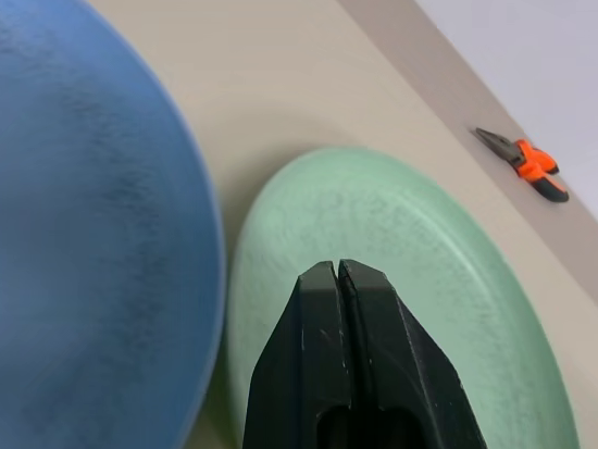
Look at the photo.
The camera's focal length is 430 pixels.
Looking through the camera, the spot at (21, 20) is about 128 millimetres away.
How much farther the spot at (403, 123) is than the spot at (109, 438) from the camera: 212 millimetres.
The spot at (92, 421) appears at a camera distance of 94 millimetres.
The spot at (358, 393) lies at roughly 65 millimetres from the camera.
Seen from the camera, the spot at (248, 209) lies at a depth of 161 millimetres.
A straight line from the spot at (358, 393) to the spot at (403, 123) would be 267 millimetres long.
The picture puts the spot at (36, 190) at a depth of 119 millimetres.
